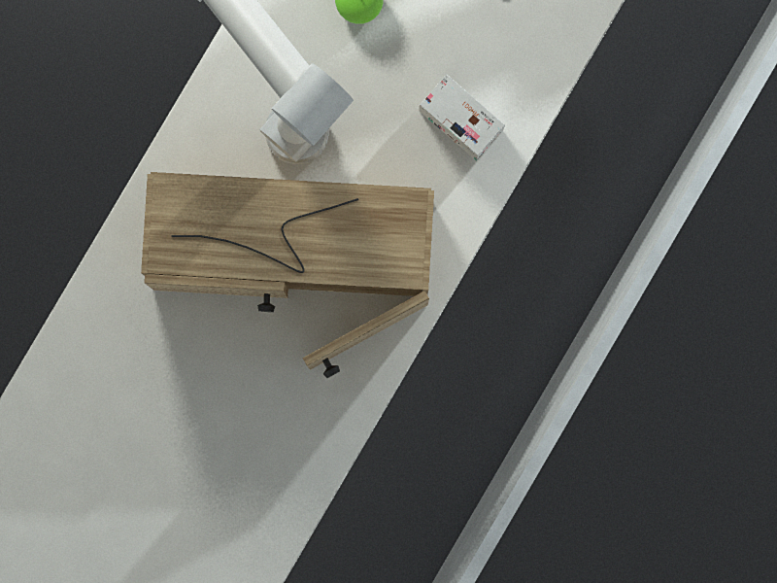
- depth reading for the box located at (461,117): 4.7 m
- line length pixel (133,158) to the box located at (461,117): 1.0 m
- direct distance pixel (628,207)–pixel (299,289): 1.0 m
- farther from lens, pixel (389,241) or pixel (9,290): Pixel (9,290)
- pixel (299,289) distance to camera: 4.7 m
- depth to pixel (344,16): 4.7 m
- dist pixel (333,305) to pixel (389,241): 0.2 m
